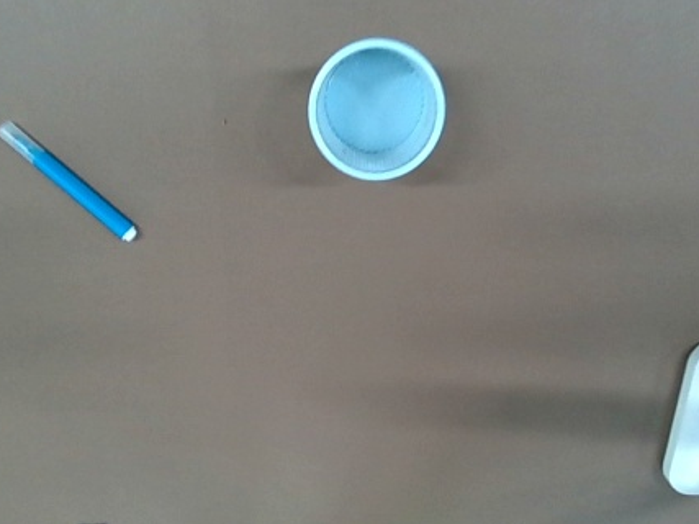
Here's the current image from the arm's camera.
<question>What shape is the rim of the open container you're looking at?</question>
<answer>Its rim is round.</answer>
<question>camera to the blue cup @ (377, 108) distance pls
A rough figure will do. Use a full sentence.</question>
<answer>In camera coordinates, the blue cup @ (377, 108) has a depth of 516 mm.</answer>
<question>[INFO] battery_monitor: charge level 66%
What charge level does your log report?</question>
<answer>66%</answer>
<question>I'd like the distance from the camera to pixel (92, 280). A rough figure will do. Use a full sentence.</question>
<answer>The depth of pixel (92, 280) is 565 mm.</answer>
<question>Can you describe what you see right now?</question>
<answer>I see a plain brownish surface with a light blue cup-like container near the top, a blue marker on the left, and a pale object partly cut off at the right edge.</answer>
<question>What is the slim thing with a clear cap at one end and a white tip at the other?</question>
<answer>It looks like a blue marker.</answer>
<question>From the camera, how far is the blue marker @ (67, 182)? A rough figure will do. Use a full sentence.</question>
<answer>Seen from the camera, the blue marker @ (67, 182) lies at a depth of 531 mm.</answer>
